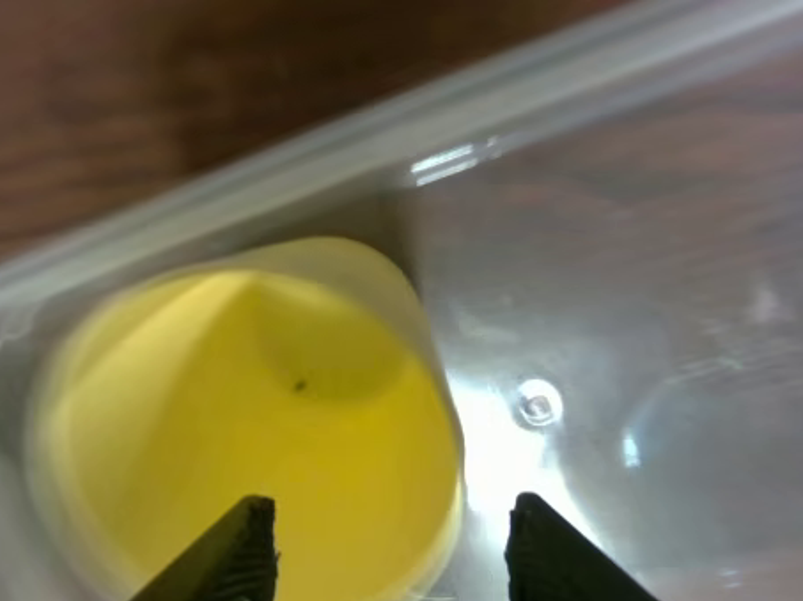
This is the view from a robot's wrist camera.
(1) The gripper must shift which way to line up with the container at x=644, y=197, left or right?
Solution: right
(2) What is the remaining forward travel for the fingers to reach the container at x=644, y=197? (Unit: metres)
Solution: approximately 0.09 metres
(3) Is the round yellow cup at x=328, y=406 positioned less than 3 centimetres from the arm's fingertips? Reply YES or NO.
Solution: NO
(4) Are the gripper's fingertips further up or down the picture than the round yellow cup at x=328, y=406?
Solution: down
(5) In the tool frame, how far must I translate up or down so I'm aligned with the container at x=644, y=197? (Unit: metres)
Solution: up: 0.03 metres
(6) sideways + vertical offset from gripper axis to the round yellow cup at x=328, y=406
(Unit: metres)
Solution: left: 0.01 metres, down: 0.03 metres
